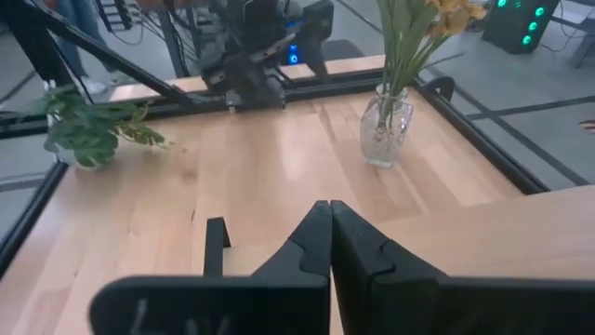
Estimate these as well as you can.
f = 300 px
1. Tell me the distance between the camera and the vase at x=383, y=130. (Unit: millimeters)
455
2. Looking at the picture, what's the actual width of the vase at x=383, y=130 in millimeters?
69
